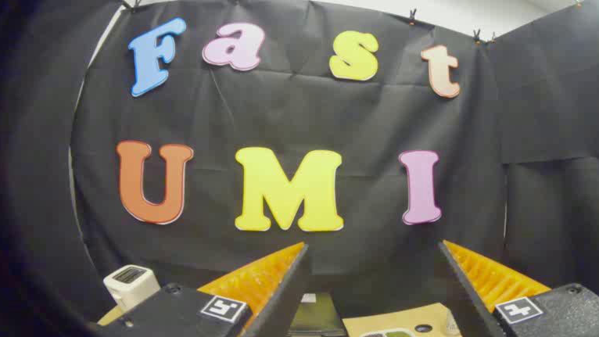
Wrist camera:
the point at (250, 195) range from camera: 32 inches
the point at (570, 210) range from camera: 18 inches
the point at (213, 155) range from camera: 32 inches
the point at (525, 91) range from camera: 26 inches
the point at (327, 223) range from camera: 32 inches
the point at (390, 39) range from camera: 35 inches
